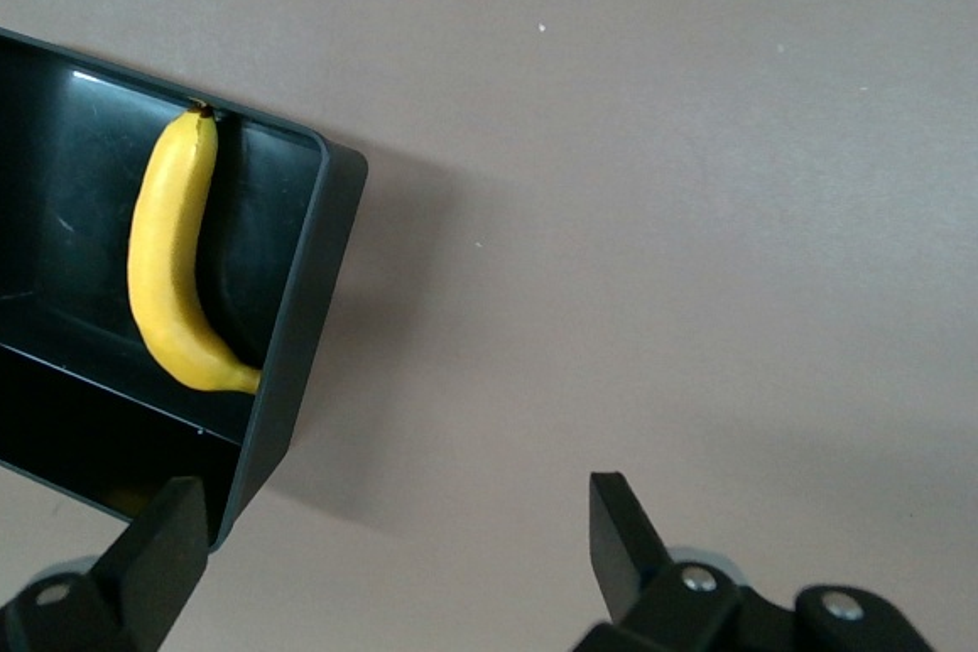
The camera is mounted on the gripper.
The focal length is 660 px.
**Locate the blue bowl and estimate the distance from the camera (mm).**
I can't tell, because I don't see any blue bowl.

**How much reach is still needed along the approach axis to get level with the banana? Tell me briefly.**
The banana is 256 mm ahead.

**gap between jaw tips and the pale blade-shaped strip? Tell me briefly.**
I can't see the pale blade-shaped strip here.

